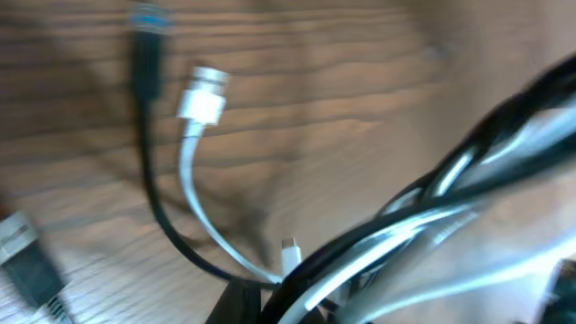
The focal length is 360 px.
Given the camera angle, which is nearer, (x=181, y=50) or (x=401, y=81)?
(x=181, y=50)

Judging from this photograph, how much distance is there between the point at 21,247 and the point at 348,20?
24.5cm

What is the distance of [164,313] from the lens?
160 millimetres

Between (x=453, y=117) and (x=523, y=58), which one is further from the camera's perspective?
(x=523, y=58)

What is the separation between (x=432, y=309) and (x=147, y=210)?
315 mm

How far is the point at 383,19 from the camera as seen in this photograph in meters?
0.30

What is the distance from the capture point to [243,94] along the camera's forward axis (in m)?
0.20

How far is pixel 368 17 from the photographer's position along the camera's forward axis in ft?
0.95

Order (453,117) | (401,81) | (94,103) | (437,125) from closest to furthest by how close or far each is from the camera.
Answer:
(94,103) → (401,81) → (437,125) → (453,117)

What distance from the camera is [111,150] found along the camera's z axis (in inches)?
5.76

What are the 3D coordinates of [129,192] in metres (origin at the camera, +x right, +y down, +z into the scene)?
(-0.069, 0.013, 0.151)

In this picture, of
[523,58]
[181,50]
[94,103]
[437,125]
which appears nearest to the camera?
[94,103]

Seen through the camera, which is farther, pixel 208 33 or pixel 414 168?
pixel 414 168

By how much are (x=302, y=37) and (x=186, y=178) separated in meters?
0.12

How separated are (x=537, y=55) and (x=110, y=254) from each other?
803 millimetres

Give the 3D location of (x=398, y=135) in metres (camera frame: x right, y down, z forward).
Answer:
(0.095, -0.023, 0.317)

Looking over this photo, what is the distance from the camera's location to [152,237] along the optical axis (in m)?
0.16

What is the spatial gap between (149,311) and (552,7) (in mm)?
864

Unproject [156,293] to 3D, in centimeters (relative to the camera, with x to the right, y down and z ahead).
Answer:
(-6.0, 6.0, 15.8)

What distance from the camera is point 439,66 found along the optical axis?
15.05 inches

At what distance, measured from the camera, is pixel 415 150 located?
1.115 ft

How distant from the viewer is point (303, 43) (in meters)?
0.23

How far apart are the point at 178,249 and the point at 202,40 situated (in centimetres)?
10.4
